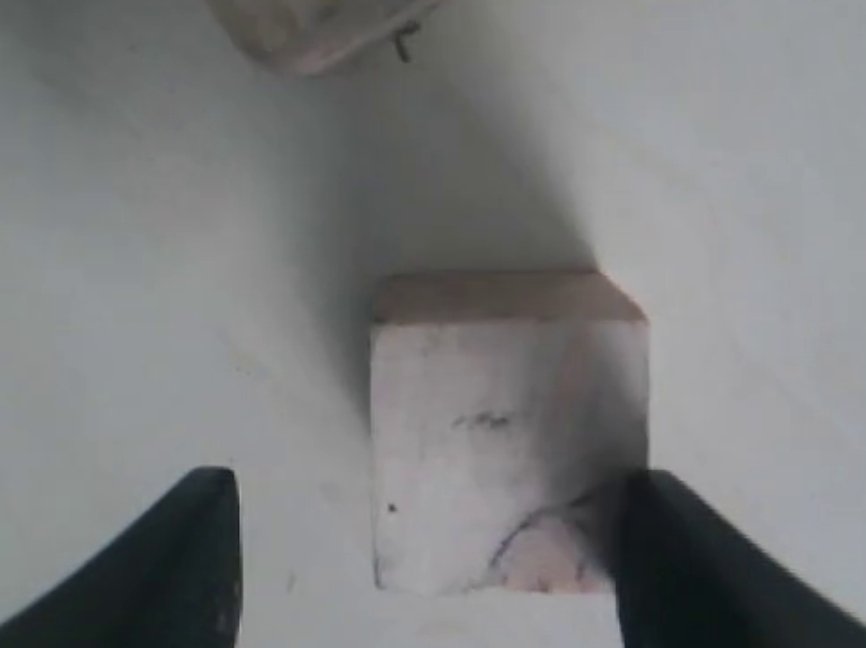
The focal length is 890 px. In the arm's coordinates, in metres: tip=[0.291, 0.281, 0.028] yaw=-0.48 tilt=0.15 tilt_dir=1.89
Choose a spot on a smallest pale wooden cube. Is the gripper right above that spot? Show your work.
Smallest pale wooden cube: pixel (508, 431)
Spot straight below the gripper: (425, 516)
Offset right in the picture ≈ 0.011 m
Offset up in the picture ≈ 0.012 m
Picture right, in the arm's axes = (cos(yaw), sin(yaw)) = (cos(-0.48), sin(-0.48)) = (0.887, -0.462)
Picture up, in the arm's axes = (-sin(yaw), cos(yaw)) = (0.462, 0.887)
Move = offset right × picture right + offset up × picture up = 0.011 × (0.887, -0.462) + 0.012 × (0.462, 0.887) = (0.015, 0.006) m
New position = tip + move = (0.291, 0.281) + (0.015, 0.006) = (0.306, 0.287) m
Length of the move = √(0.015² + 0.006²) = 0.016 m
Lined up (within 0.02 m)? 0.016 < 0.02, so yes
